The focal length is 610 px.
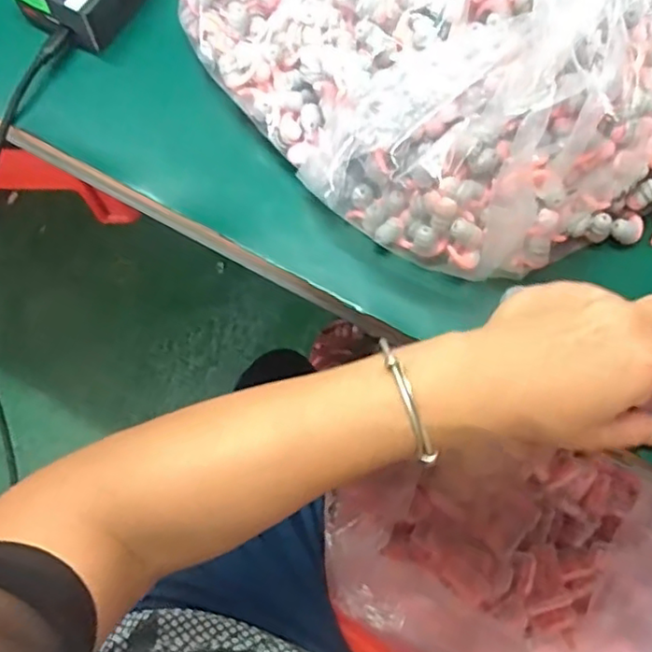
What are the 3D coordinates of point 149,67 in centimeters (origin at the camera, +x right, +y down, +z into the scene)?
(-11.8, -17.2, 41.0)

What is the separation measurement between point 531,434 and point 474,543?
524 millimetres

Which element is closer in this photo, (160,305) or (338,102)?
(338,102)

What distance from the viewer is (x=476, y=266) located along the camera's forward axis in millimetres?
358

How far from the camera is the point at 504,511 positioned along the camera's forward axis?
773 mm

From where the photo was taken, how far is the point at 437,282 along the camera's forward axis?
380mm

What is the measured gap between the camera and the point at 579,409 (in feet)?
0.936

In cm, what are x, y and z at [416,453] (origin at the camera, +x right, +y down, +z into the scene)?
(4.1, 5.9, 28.4)

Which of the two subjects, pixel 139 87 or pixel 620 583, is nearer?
pixel 139 87

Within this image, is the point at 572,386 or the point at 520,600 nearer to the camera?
the point at 572,386

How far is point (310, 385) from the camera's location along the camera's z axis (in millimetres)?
299

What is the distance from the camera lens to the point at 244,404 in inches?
11.48

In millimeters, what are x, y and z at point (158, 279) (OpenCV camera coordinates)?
(-305, -84, 1109)

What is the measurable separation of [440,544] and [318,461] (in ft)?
1.816

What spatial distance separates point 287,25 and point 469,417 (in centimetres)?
26.2

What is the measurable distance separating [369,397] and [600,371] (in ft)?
0.347

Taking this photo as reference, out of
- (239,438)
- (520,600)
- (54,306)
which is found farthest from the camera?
(54,306)

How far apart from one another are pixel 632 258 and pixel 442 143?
0.142 metres

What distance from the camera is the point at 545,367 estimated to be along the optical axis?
287mm

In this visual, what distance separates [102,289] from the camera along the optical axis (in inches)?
43.42

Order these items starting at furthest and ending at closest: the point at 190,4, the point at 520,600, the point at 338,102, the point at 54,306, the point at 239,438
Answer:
the point at 54,306
the point at 520,600
the point at 190,4
the point at 338,102
the point at 239,438

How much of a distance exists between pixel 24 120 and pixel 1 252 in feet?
2.499

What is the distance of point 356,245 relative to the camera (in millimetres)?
380
